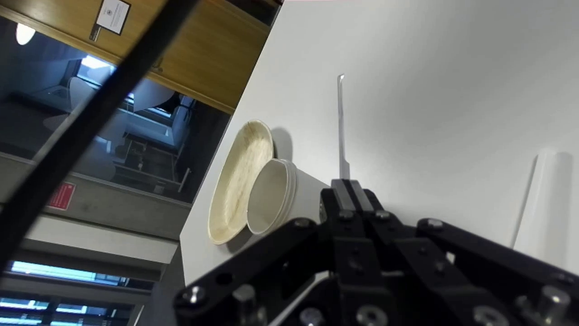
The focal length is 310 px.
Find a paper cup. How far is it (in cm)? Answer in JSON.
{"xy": [294, 202], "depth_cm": 27.5}
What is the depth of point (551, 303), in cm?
8.4
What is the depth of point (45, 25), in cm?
272.6
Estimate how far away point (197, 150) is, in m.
4.63
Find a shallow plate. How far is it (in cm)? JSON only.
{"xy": [250, 155], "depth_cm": 63.7}
